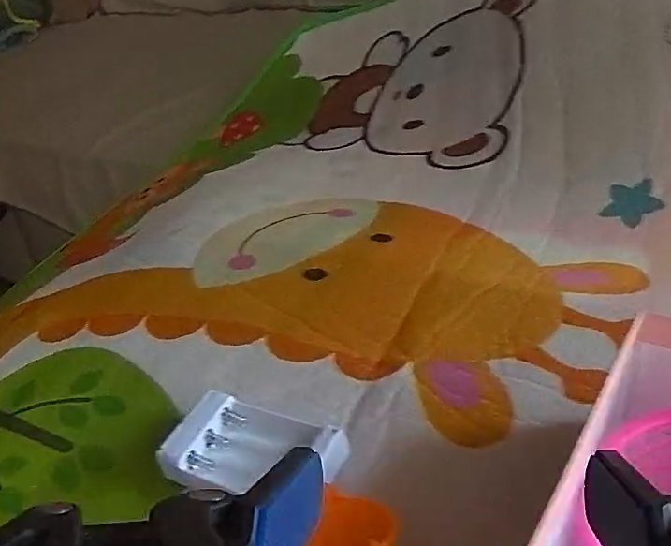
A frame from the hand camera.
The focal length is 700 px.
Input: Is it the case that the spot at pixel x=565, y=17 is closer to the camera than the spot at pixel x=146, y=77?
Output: yes
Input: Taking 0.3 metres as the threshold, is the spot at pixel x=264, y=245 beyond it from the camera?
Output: yes
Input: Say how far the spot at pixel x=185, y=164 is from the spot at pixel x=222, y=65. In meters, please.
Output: 0.375 metres
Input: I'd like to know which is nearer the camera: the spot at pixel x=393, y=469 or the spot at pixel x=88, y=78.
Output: the spot at pixel x=393, y=469
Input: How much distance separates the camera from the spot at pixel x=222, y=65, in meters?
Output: 1.083 metres
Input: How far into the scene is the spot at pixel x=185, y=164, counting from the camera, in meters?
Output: 0.773 metres
